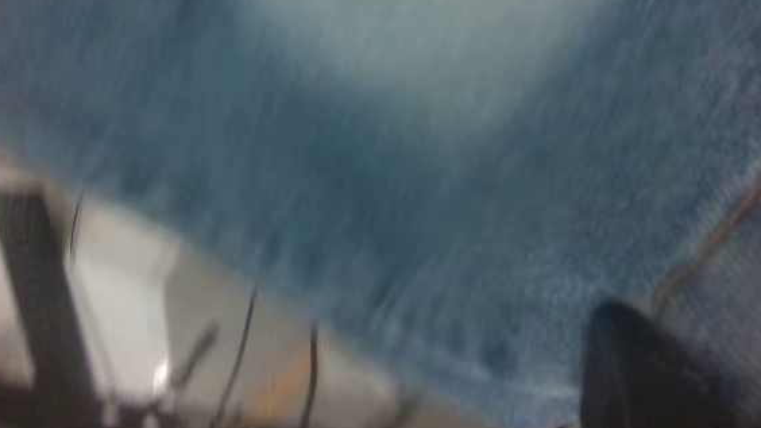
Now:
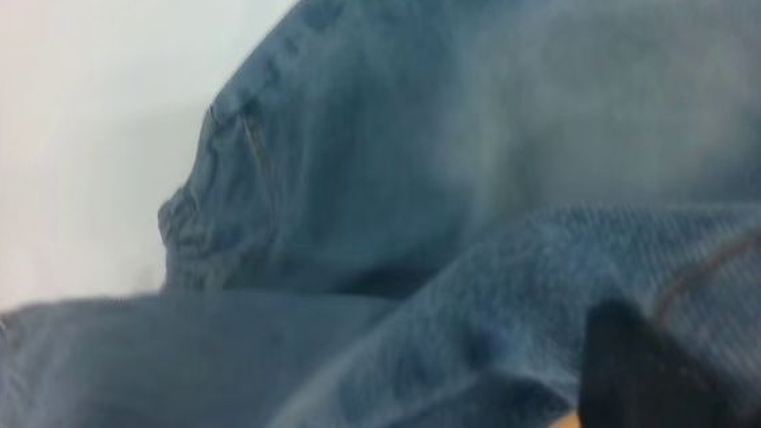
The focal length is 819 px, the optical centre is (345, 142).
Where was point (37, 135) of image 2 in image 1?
out of view
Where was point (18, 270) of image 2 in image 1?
out of view
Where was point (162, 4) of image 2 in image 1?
out of view
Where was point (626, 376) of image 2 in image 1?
on the gripper
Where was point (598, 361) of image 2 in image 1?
on the gripper
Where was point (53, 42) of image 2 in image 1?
out of view
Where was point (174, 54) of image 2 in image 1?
out of view
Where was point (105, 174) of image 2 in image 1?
out of view
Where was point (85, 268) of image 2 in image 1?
out of view
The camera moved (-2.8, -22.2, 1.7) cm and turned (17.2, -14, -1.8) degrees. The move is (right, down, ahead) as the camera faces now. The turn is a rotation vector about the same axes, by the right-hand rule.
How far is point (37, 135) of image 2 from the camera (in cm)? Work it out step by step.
In image 1: out of view, so can't triangulate
Depth ≈ 70.1 cm
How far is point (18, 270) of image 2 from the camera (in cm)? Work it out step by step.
In image 1: out of view, so can't triangulate
Depth ≈ 75.2 cm
